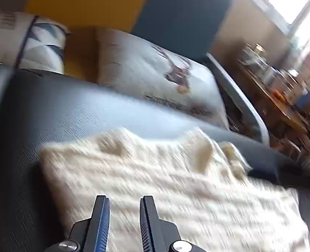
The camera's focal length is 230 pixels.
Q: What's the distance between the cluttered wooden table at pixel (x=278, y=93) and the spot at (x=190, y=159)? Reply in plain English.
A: A string stretched from the cluttered wooden table at pixel (x=278, y=93) to the spot at (x=190, y=159) would measure 1287 millimetres.
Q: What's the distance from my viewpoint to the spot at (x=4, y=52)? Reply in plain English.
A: The camera is separated from the spot at (x=4, y=52) by 411 millimetres.
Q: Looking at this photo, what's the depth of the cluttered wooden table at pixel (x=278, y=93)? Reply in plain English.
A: From the viewpoint of this photo, the cluttered wooden table at pixel (x=278, y=93) is 1299 millimetres away.
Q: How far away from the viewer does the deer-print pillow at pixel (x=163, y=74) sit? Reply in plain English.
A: The z-distance from the camera to the deer-print pillow at pixel (x=163, y=74) is 704 millimetres.
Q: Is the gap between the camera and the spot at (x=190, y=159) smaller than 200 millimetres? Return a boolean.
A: False
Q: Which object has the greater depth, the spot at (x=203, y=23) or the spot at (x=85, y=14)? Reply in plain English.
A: Out of the spot at (x=203, y=23) and the spot at (x=85, y=14), the one further from the camera is the spot at (x=203, y=23).
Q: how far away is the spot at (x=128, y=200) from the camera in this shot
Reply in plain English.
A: The distance between the lens and the spot at (x=128, y=200) is 181 millimetres.
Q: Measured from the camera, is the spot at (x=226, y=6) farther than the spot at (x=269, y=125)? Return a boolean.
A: False
